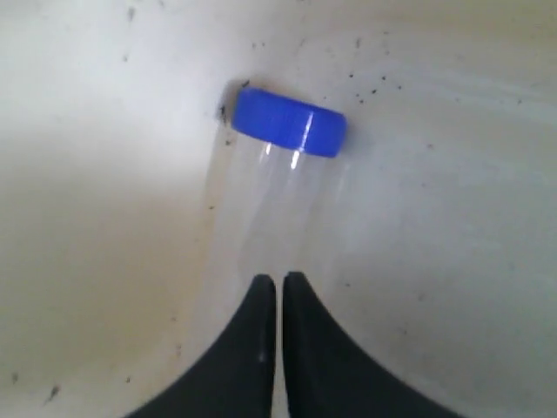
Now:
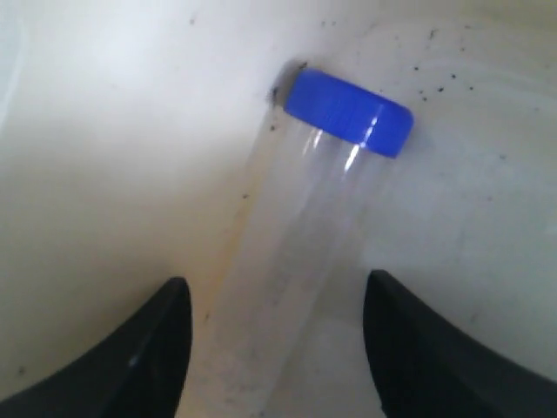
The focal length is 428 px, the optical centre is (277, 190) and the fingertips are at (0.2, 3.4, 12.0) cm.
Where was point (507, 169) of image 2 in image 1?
[436, 156]
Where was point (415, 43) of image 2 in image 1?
[346, 53]
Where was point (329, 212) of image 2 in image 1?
[281, 213]
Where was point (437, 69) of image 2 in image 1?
[368, 73]
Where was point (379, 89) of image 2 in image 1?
[323, 96]
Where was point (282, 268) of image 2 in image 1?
[247, 269]
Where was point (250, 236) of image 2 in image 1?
[215, 244]
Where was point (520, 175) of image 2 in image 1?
[445, 160]
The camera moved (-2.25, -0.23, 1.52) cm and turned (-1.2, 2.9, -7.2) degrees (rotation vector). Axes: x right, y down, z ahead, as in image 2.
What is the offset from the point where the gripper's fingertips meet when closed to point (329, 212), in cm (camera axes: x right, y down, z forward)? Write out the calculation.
Same point in image 1: (281, 213)
Lens distortion: small
With the camera's turn undone = (281, 213) rotated by (1.2, -2.9, 7.2) degrees = (257, 203)
Parallax in x = 257 - 329 = -72 px
Pixels from centre = 257 - 277 = -20 px
Depth = (focal length * move right - pixels from centre * move ahead) / parallax = (428 * (-2.25) - (-20) * 1.52) / (-72) = (-963 - (-30.4)) / (-72) = -932.6 / (-72) = 13.0 cm
Right of the camera = (x - centre x) * depth / focal length = (329 - 277) * 13.0 / 428 = 1.6 cm
Down from the camera = (y - centre y) * depth / focal length = (212 - 190) * 13.0 / 428 = 0.7 cm
From the fingertips = (right, down, depth) - fingertips = (1.6, 0.7, 13.0) - (0.2, 3.4, 12.0) = (1.4, -2.7, 1.0) cm
Between the fingers? no
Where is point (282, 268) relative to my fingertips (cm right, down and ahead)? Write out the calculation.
Same point in image 1: (247, 269)
Lens distortion: small
With the camera's turn undone = (247, 269) rotated by (1.2, -2.9, 7.2) degrees = (216, 254)
Parallax in x = 216 - 282 = -66 px
Pixels from centre = 216 - 277 = -61 px
Depth = (focal length * move right - pixels from centre * move ahead) / parallax = (428 * (-2.25) - (-61) * 1.52) / (-66) = (-963 - (-92.72)) / (-66) = -870.28 / (-66) = 13.2 cm
Right of the camera = (x - centre x) * depth / focal length = (282 - 277) * 13.2 / 428 = 0.2 cm
Down from the camera = (y - centre y) * depth / focal length = (268 - 190) * 13.2 / 428 = 2.4 cm
From the fingertips = (right, down, depth) - fingertips = (0.2, 2.4, 13.2) - (0.2, 3.4, 12.0) = (0.0, -1.0, 1.2) cm
Between the fingers? maybe
